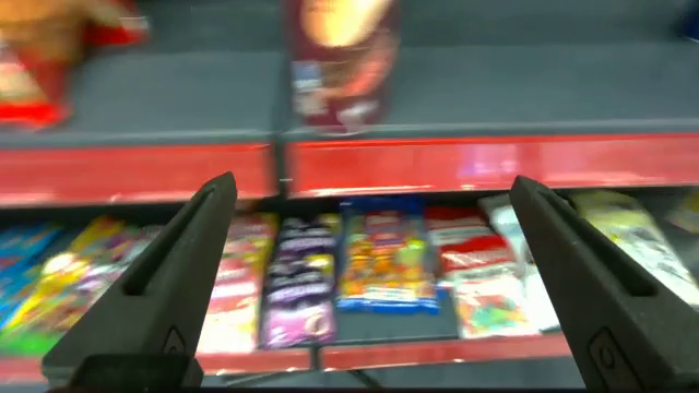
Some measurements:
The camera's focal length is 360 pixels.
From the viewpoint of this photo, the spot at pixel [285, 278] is 60 centimetres away.
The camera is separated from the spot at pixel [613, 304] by 8 centimetres.
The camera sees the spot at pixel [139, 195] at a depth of 25 centimetres.
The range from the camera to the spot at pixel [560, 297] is 10 centimetres.
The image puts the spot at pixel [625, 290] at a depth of 8 centimetres.
